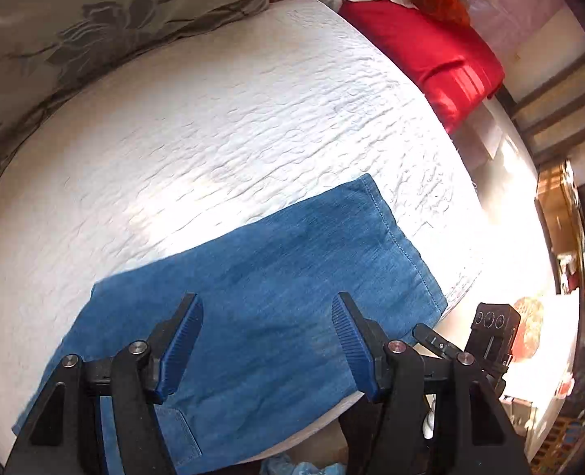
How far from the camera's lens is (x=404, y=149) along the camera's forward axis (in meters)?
0.330

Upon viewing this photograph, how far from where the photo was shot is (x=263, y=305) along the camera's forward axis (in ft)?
0.757

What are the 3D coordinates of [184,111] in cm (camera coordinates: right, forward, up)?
(-13.4, 26.7, 16.1)

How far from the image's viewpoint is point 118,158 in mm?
238

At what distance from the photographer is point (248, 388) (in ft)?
0.724

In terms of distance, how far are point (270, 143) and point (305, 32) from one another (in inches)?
10.31

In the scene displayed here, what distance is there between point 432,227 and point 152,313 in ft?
1.213

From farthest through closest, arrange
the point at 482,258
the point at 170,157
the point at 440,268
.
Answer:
the point at 482,258 > the point at 440,268 > the point at 170,157

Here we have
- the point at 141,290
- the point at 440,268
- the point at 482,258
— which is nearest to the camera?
the point at 141,290

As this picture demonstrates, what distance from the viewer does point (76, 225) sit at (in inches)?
8.38

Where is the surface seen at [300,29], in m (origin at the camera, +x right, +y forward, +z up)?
(0.026, 0.336, 0.374)

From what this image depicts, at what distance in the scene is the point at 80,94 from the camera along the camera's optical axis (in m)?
0.233

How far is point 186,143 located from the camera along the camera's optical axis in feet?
0.854

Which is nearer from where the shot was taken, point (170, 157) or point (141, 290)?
point (141, 290)

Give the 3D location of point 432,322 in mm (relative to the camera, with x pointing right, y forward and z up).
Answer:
(184, 276, -110)

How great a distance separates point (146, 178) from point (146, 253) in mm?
86

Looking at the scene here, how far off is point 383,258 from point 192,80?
0.342m

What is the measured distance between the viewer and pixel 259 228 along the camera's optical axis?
24.7cm

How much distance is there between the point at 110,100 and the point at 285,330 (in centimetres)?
38.1

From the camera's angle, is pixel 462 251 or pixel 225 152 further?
pixel 462 251

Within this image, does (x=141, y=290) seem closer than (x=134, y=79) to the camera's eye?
Yes

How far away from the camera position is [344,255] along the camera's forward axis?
26.6cm

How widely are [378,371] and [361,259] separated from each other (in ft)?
0.688
